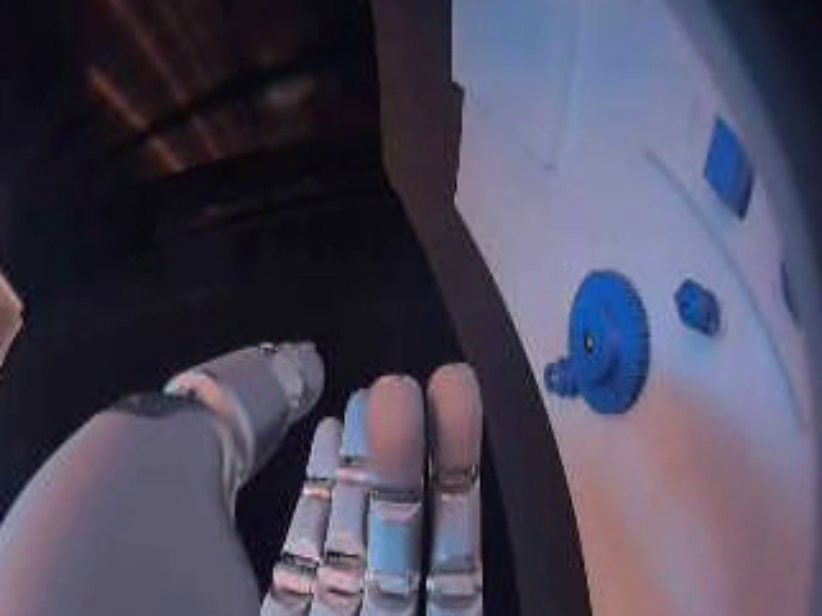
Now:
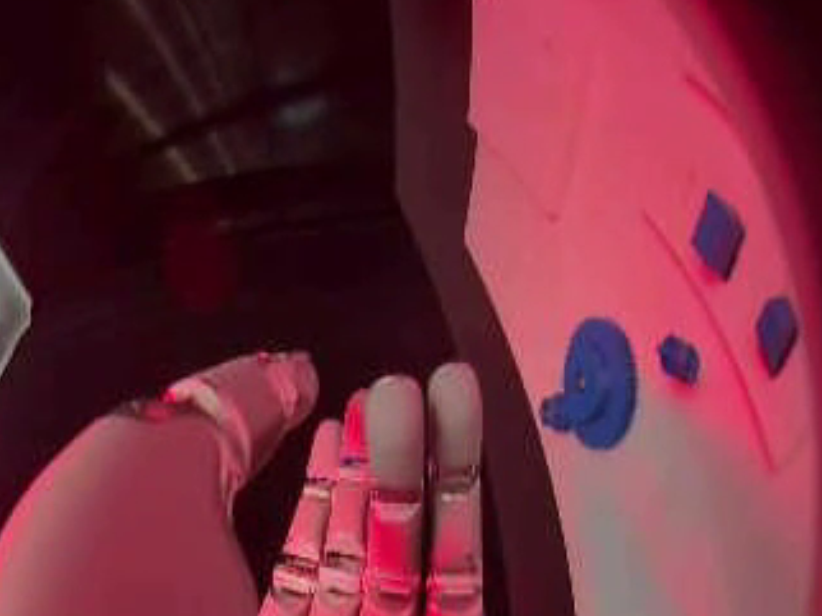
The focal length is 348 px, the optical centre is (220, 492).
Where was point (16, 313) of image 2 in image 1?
[7, 316]
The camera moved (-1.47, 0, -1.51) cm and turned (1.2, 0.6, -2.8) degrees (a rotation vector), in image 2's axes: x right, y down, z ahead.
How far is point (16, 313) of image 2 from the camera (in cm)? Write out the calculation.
Same point in image 1: (7, 316)
Lens distortion: too large to triangulate
Estimated depth ≈ 125.5 cm
